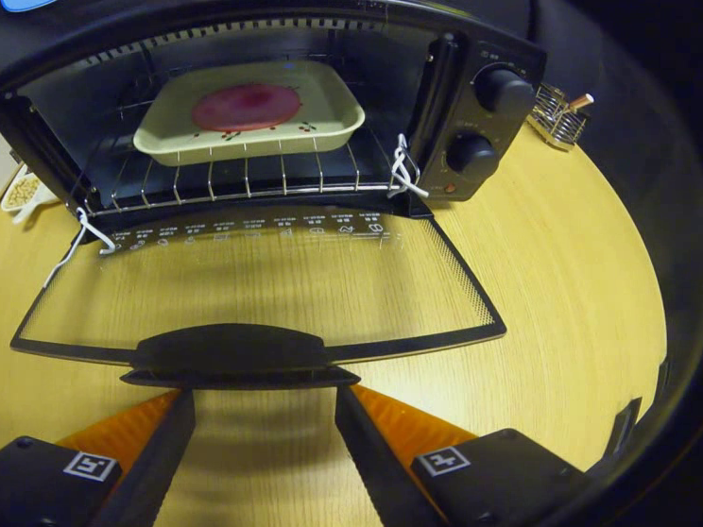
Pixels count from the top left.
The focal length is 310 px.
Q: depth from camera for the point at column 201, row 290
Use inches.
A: ~8.0 inches
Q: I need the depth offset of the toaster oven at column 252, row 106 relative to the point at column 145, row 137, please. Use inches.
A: ~1.2 inches
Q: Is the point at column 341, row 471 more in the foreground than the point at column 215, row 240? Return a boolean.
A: True
